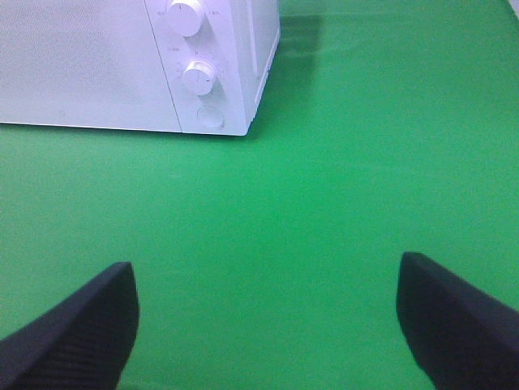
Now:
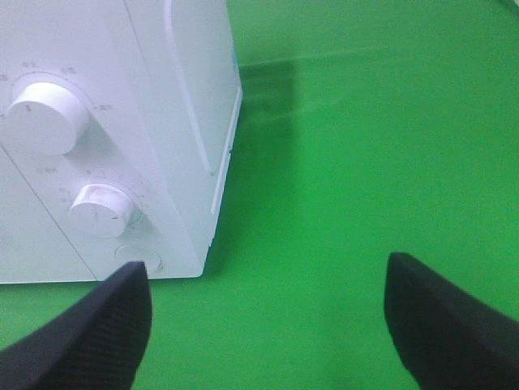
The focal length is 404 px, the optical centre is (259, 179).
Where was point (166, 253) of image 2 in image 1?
[228, 114]
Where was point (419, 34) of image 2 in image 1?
[425, 6]
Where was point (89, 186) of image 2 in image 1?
[195, 61]
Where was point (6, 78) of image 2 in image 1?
out of view
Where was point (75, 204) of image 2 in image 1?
[187, 69]
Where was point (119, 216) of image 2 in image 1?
[210, 80]
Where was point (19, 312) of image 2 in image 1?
[133, 145]
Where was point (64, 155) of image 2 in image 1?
[186, 40]
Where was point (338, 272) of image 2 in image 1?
[330, 145]
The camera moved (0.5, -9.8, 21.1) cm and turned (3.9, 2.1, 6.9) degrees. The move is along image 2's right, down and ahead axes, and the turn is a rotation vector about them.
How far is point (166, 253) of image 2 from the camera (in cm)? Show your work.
Match in image 1: (228, 114)
Lens distortion: small
Corrected for the turn = (228, 114) rotated by (-3.9, -2.1, -6.9) degrees = (207, 147)
Parallax in y = 147 − 253 = -106 px
Pixels from centre = 147 − 179 = -32 px
Depth = (focal length × move down − pixels from centre × move ahead) ÷ parallax = (404 × (-9.8) − (-32) × 21.1) ÷ (-106) = (-3959.2 − (-675.2)) ÷ (-106) = -3284 ÷ (-106) = 31.0 cm
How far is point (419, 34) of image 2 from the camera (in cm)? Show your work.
Match in image 1: (425, 6)
Lens distortion: small
Corrected for the turn = (425, 6) rotated by (-3.9, -2.1, -6.9) degrees = (384, 23)
Parallax in x = 384 − 419 = -35 px
Pixels from centre = 384 − 259 = 125 px
Depth = (focal length × move right − pixels from centre × move ahead) ÷ parallax = (404 × 0.5 − 125 × 21.1) ÷ (-35) = (202 − 2637.5) ÷ (-35) = -2435.5 ÷ (-35) = 69.6 cm
